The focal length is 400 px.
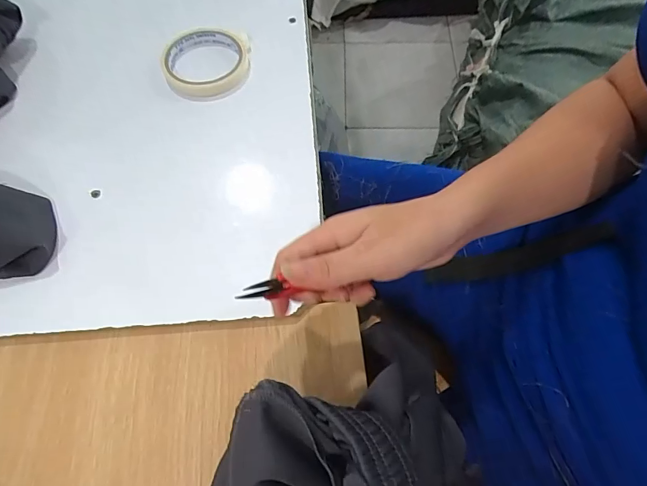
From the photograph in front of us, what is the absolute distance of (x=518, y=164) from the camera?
28.9 centimetres

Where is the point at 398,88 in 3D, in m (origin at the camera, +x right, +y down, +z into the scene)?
(0.280, -0.575, 1.494)

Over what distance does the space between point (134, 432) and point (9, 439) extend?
9.6 cm

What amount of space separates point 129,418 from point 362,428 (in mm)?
194

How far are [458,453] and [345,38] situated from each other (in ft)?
4.96

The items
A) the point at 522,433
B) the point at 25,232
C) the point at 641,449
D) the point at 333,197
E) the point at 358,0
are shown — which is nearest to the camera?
the point at 641,449

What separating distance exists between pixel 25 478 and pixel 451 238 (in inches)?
13.97

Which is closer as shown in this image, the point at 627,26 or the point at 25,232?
the point at 25,232

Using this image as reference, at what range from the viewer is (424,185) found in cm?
44.7

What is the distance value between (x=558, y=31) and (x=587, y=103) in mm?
811

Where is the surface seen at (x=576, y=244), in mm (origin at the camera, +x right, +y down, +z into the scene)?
(188, 1, 300)

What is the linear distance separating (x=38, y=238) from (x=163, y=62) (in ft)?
0.72

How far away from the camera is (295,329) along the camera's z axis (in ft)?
1.11

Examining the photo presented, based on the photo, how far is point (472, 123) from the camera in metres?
0.96

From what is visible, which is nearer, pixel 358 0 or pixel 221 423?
pixel 221 423

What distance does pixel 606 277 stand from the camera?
266 mm

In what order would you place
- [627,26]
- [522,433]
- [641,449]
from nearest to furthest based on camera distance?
[641,449]
[522,433]
[627,26]

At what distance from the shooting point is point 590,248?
28.4 cm

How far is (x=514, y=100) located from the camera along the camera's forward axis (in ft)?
2.98

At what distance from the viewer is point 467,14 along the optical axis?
158.2 cm

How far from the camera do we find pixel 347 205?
0.46 meters

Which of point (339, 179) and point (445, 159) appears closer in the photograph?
point (339, 179)

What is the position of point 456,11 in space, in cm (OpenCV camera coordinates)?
(52.2, -90.8, 157.8)
